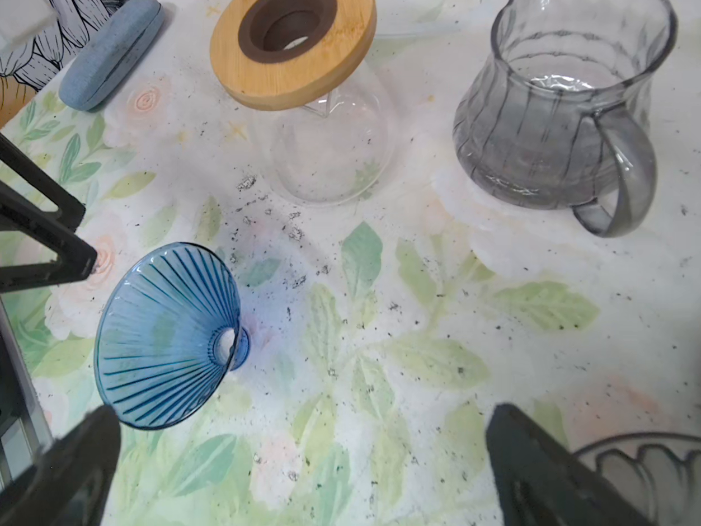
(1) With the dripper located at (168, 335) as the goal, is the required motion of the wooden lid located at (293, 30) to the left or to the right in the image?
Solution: left
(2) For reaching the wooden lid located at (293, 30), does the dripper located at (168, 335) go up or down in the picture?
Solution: up
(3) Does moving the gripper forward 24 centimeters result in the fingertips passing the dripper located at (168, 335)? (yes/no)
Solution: yes
